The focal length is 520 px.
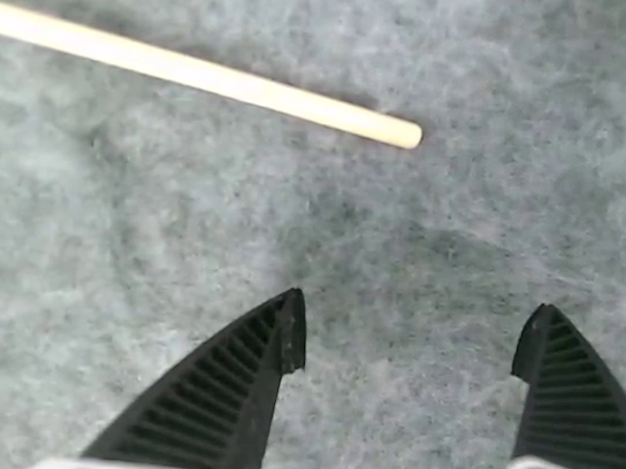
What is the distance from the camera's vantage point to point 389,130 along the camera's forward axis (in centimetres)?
11.5

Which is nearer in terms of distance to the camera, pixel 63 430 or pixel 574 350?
pixel 574 350

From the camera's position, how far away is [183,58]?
0.370 ft

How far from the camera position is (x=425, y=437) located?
133 mm

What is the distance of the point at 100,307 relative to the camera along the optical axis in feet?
0.422

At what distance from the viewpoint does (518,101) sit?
117mm

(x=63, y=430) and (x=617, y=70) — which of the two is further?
(x=63, y=430)

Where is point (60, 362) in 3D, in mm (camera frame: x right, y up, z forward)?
(-62, -31, 132)

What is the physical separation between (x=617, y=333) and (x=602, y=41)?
71mm

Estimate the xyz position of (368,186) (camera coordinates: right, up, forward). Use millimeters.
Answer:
(13, 11, 121)

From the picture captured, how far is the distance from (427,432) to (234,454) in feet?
0.221

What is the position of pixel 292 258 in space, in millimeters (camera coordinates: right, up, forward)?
(-5, -6, 125)

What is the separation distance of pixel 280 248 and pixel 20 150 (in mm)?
63

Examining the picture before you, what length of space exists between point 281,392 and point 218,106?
0.234ft

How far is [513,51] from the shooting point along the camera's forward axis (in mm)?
115

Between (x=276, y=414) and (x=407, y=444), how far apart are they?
0.035 metres

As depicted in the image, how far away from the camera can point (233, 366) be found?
0.329ft

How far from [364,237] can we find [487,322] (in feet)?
0.123

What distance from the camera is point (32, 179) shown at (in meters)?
0.123

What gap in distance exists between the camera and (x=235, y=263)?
0.414 ft
